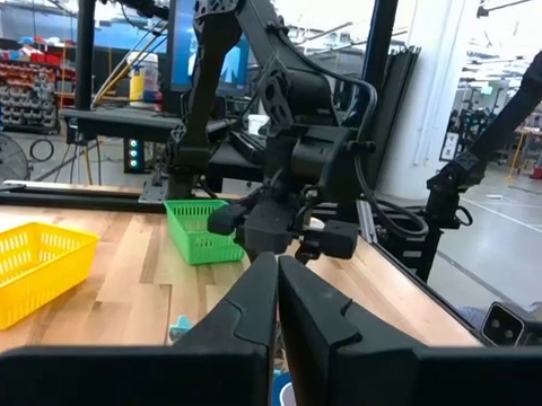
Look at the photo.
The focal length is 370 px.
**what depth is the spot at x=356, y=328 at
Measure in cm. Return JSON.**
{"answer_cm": 6.4}

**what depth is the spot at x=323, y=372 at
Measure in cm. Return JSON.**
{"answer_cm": 6.5}

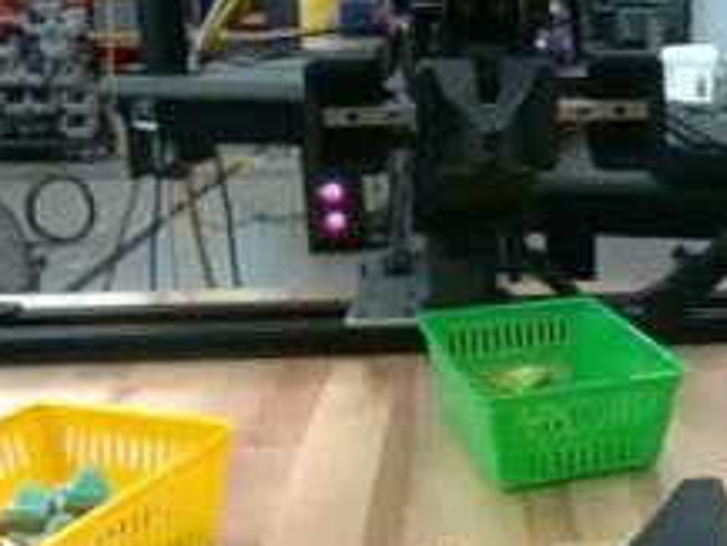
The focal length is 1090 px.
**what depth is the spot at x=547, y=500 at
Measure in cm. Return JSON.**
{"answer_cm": 54.4}

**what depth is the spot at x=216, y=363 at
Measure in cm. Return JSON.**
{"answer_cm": 79.2}

